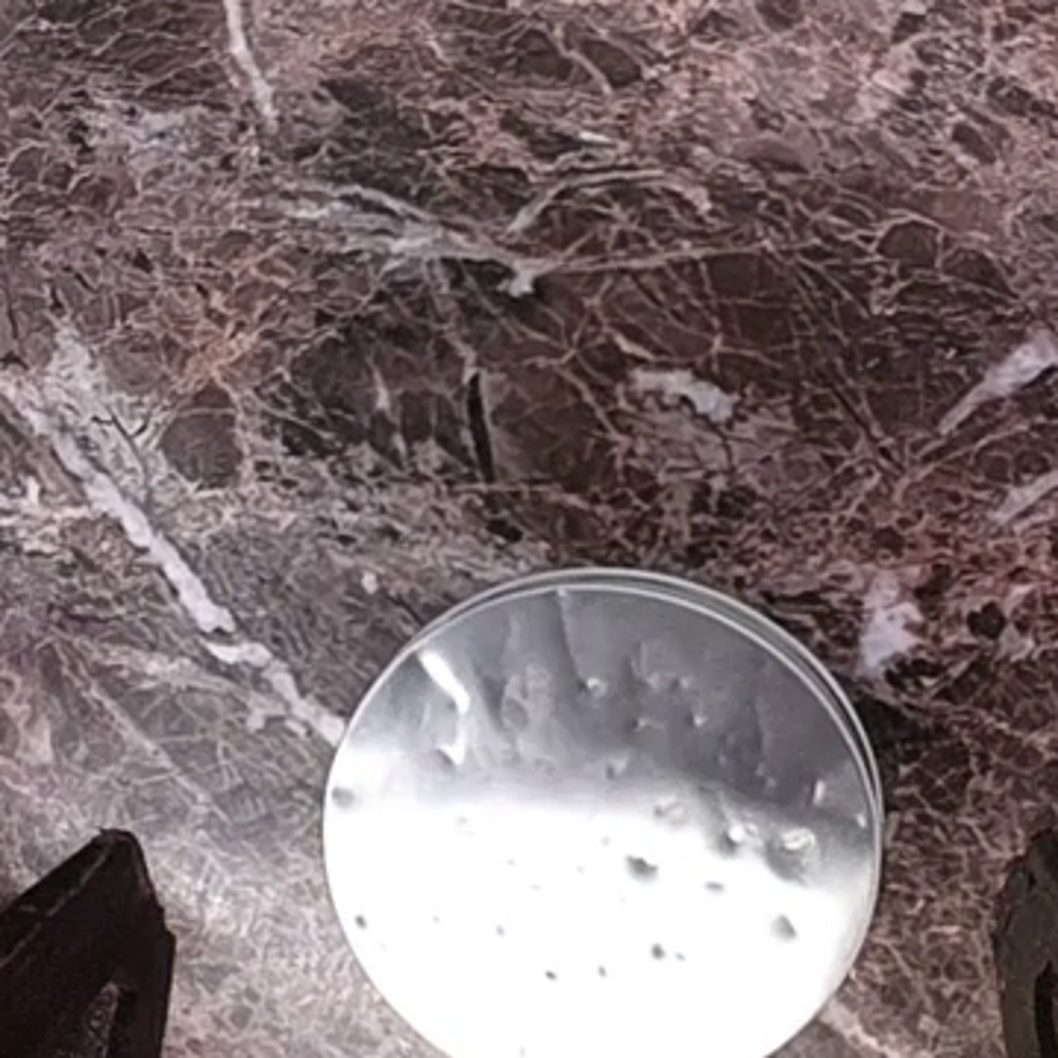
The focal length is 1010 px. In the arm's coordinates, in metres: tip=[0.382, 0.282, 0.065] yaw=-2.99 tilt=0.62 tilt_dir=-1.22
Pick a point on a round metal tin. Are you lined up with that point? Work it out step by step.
Round metal tin: pixel (601, 800)
Where the gripper would land if lowered straight down: (623, 807)
Offset right in the image ≈ -0.003 m
Offset up in the image ≈ 0.001 m
Image right, in the arm's axes = (cos(yaw), sin(yaw)) = (cos(-2.99), sin(-2.99)) = (-0.989, -0.151)
Image up, in the arm's axes = (-sin(yaw), cos(yaw)) = (0.151, -0.989)
Move = offset right × image right + offset up × image up = -0.003 × (-0.989, -0.151) + 0.001 × (0.151, -0.989) = (0.003, -0.001) m
New position = tip + move = (0.382, 0.282) + (0.003, -0.001) = (0.385, 0.281) m
Length of the move = √(0.003² + (-0.001)²) = 0.003 m
Lined up (within 0.02 m)? 0.003 < 0.02, so yes
